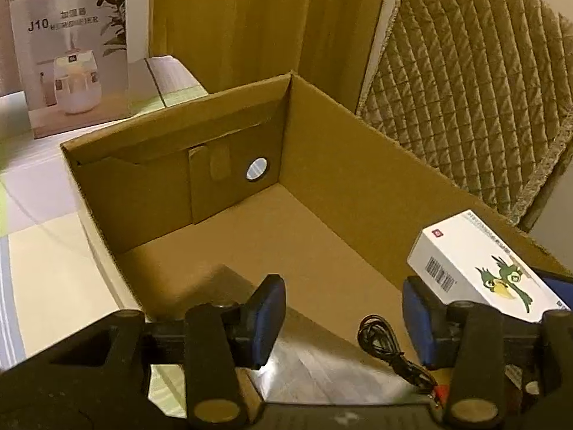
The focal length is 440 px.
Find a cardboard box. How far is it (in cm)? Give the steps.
Location: (331, 157)
Edge pixels: (299, 312), (328, 98)
Span in the image = sqrt((328 - 299)**2 + (312 - 98)**2) = 216 px
Physical span ~ 17.8 cm
Depth = focal length * physical span / span in the image = 440 * 17.8 / 216 = 36.3 cm
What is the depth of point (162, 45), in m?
0.621
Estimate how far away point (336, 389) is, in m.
0.294
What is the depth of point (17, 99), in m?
0.478
